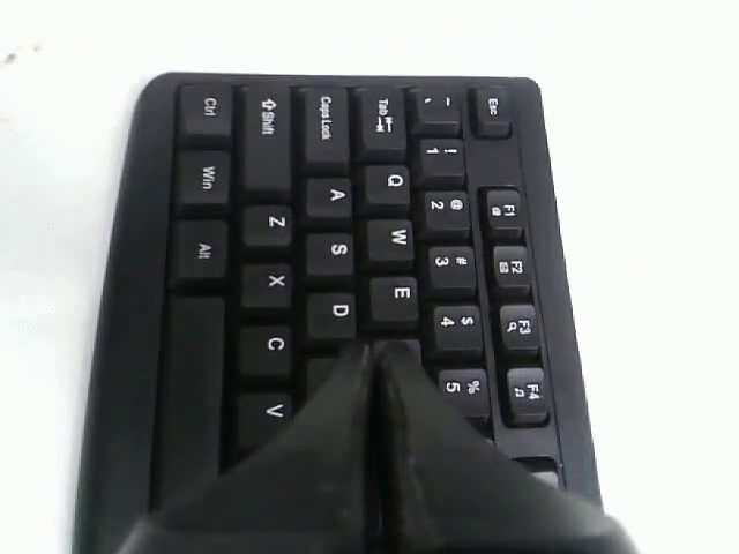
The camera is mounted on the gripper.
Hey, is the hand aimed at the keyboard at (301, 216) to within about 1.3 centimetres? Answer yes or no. no
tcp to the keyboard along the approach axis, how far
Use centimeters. 7.0
